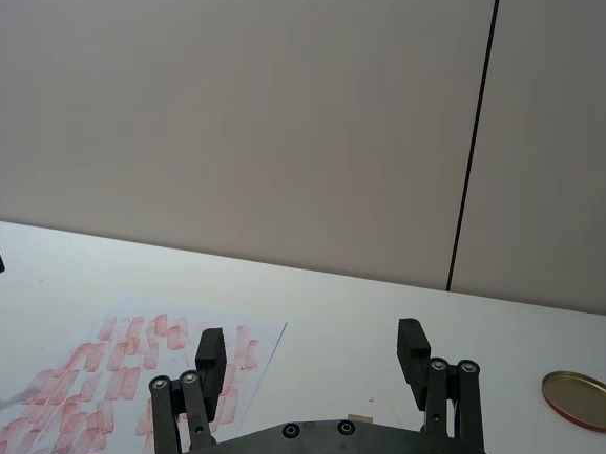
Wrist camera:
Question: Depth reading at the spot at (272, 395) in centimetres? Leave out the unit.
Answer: 38.3

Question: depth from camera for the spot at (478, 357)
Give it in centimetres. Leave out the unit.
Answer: 43.0

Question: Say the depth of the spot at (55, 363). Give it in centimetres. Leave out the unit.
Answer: 40.6

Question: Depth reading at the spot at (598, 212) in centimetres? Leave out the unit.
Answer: 45.6

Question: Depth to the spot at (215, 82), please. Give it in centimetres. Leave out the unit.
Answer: 51.5

